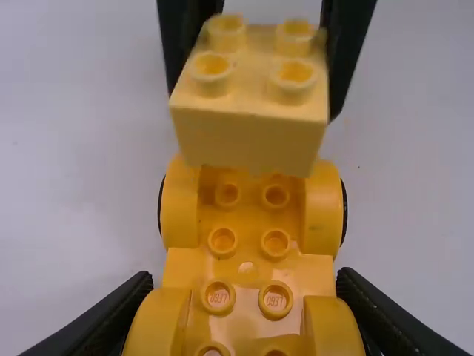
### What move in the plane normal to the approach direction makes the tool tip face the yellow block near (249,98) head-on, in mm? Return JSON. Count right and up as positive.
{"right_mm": 1, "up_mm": 62}

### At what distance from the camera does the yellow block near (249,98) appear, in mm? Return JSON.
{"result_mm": 60}

